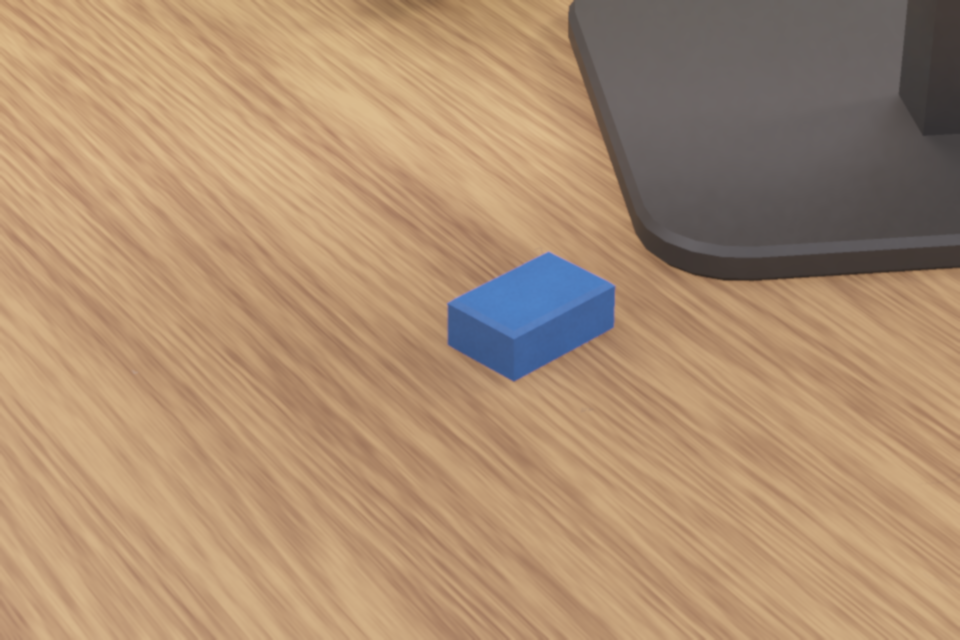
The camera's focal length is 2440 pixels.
deeper object, the block near column 530, row 315 vs the surface at column 789, row 31 = the surface at column 789, row 31
measured depth of the surface at column 110, row 343 = 23.0 in
viewer distance to the surface at column 870, row 271 = 23.9 in
the surface at column 309, row 411 distance from lens = 22.0 in
depth at the surface at column 745, row 473 = 21.2 in
distance camera to the surface at column 715, row 170 = 25.1 in
d(the block near column 530, row 315, the surface at column 715, row 170) = 3.7 in
